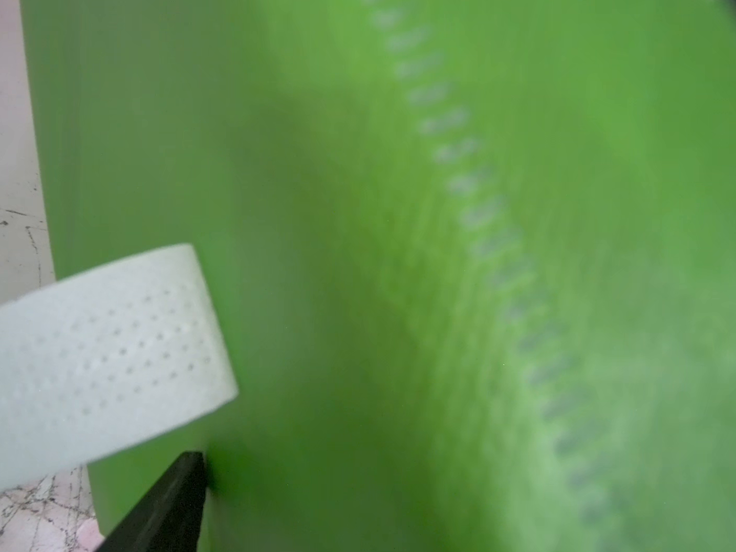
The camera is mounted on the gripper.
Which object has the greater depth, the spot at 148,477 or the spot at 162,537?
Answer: Farther: the spot at 148,477
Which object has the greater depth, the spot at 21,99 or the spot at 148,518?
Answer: Farther: the spot at 21,99
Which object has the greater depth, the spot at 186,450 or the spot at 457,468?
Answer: Farther: the spot at 186,450
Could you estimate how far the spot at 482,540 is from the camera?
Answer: I'd say 0.049 metres.
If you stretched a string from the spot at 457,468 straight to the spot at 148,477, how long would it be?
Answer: Looks like 0.119 metres.
